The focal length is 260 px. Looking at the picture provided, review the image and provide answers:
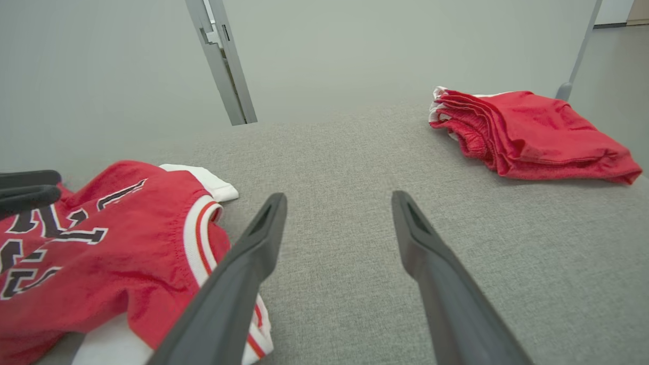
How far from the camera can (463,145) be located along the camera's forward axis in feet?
0.94

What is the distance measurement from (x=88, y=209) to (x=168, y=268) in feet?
0.47

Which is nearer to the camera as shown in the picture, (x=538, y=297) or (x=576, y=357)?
(x=576, y=357)

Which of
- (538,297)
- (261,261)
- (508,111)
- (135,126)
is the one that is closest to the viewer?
(261,261)

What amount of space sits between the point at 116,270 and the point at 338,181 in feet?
0.64

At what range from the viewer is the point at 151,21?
59.6 cm

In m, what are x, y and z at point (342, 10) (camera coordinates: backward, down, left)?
(-0.624, -0.419, -0.043)

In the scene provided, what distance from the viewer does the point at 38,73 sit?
0.63 m

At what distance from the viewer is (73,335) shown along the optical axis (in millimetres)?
184

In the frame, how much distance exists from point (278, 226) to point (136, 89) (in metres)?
0.81

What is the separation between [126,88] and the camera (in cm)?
67.8

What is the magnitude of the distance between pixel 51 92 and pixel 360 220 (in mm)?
911

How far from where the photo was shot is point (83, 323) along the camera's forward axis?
0.15 m

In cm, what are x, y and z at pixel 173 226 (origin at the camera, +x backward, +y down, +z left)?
(-18.5, 3.1, 10.7)

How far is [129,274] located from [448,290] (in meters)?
0.18

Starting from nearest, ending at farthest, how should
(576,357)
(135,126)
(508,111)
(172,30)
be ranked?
(576,357) < (508,111) < (172,30) < (135,126)

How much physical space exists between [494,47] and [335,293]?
0.83m

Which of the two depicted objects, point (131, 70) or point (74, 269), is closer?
point (74, 269)

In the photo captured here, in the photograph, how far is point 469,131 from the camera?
10.92 inches

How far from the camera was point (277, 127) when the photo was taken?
0.42m

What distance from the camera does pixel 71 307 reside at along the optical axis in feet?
0.49

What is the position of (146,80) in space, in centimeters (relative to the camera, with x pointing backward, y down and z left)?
(-67.1, -26.7, 46.5)

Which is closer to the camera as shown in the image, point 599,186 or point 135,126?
point 599,186
